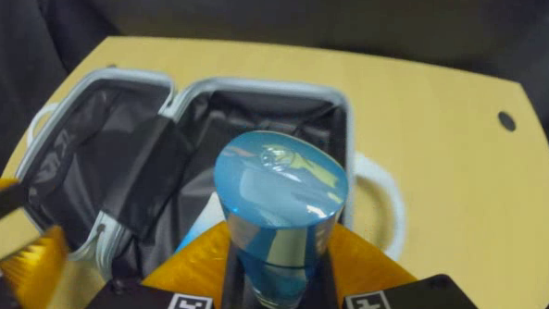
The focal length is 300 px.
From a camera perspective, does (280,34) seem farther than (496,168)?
Yes

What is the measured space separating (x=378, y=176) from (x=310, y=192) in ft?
1.12

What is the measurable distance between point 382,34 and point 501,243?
0.51 metres

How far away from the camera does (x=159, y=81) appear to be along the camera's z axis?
0.41 metres

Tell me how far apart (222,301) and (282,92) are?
0.34 metres

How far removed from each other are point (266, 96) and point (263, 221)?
336 millimetres

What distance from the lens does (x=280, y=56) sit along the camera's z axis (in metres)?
0.58

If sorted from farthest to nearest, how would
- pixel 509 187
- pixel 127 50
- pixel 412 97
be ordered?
pixel 127 50, pixel 412 97, pixel 509 187

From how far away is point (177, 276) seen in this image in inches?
3.89

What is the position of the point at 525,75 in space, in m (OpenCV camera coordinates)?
(0.645, -0.201, 0.555)

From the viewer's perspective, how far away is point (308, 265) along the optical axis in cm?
10.7

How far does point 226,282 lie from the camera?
0.320 feet

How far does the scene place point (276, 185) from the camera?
3.40 inches

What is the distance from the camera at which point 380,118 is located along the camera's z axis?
473mm

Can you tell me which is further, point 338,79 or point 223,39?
point 223,39

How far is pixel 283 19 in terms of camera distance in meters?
0.58

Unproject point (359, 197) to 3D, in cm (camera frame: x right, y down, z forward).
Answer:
(11.2, 6.6, 38.9)

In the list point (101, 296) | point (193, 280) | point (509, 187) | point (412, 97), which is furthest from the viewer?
point (412, 97)

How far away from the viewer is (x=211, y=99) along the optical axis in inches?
16.46

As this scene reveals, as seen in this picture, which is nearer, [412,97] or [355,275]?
[355,275]

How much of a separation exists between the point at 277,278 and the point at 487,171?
44.1 centimetres

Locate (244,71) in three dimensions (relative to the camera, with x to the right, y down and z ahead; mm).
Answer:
(-55, -177, 551)

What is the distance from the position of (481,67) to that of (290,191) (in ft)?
2.41
